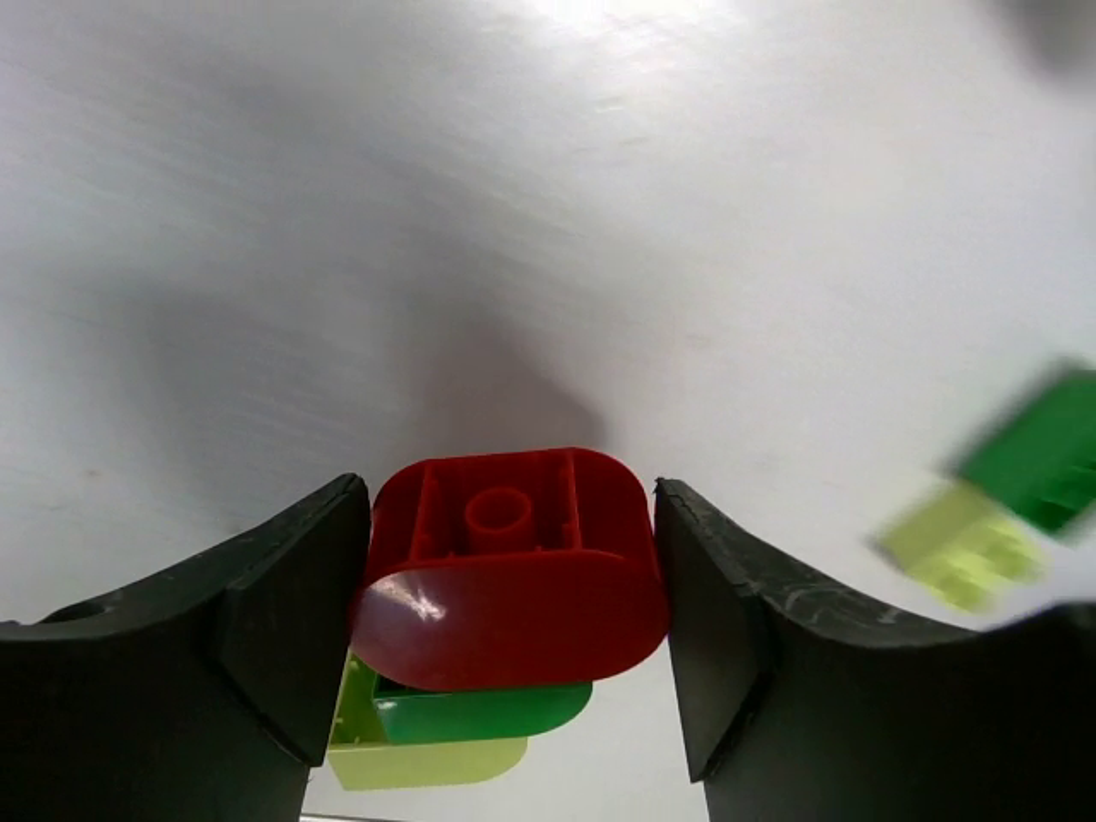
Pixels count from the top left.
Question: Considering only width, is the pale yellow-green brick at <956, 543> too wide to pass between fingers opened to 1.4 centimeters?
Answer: yes

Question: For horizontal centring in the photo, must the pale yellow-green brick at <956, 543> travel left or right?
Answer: left

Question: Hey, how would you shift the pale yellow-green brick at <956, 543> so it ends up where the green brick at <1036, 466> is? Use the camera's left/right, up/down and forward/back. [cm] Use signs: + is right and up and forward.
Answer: [+1.3, +2.4, -1.5]

